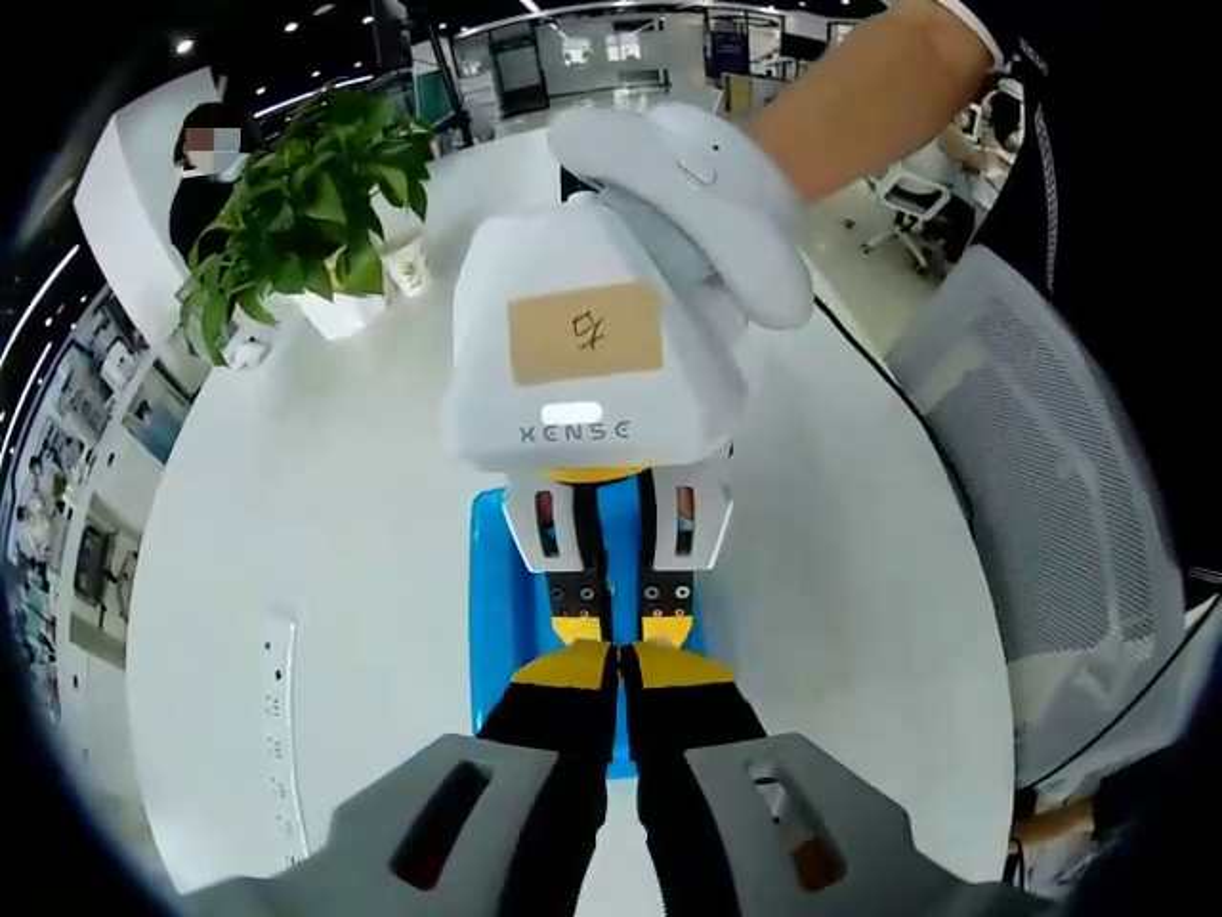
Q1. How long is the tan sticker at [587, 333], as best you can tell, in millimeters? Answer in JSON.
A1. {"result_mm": 25}

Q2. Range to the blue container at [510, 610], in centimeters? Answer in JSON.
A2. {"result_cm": 24.0}

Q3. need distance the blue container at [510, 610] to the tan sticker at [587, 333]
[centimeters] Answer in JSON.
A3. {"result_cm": 22.2}

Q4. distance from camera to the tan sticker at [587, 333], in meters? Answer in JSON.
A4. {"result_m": 0.063}

